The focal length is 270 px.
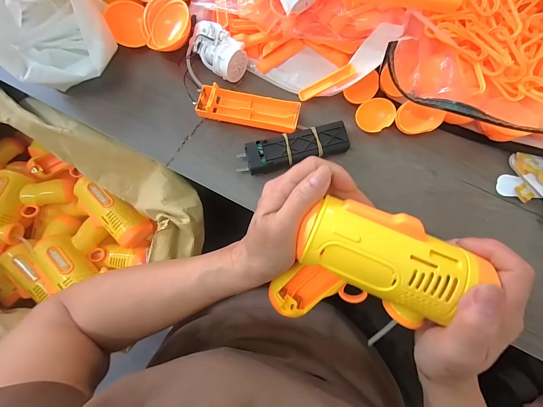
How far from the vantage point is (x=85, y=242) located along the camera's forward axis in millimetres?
449

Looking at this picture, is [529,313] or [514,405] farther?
[514,405]

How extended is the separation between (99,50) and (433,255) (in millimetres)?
382

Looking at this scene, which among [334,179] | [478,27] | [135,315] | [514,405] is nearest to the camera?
[334,179]

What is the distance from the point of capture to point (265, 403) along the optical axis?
18.0 centimetres

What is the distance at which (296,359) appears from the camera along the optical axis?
0.860ft

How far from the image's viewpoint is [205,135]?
0.313 meters

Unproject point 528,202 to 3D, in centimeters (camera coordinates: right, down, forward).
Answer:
(26.6, -0.1, 28.0)

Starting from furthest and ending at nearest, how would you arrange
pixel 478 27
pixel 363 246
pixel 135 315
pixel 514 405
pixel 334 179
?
pixel 514 405 > pixel 478 27 > pixel 135 315 > pixel 334 179 > pixel 363 246

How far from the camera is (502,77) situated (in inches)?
10.47

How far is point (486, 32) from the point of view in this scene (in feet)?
0.864

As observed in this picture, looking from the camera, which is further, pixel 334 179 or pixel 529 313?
pixel 529 313

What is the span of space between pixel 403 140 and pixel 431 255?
156 millimetres

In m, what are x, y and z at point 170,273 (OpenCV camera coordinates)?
(-0.088, 0.061, 0.236)

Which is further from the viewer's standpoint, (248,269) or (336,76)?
(336,76)

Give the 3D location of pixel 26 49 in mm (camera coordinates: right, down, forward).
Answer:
(-271, -170, 300)

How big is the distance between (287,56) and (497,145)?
0.824 feet

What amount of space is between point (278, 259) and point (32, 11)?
41.0cm

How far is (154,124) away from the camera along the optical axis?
31.7cm

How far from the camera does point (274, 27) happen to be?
0.948ft

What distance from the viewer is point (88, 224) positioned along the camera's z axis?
459 millimetres

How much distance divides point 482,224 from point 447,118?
120 millimetres

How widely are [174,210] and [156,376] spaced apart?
18.6 cm
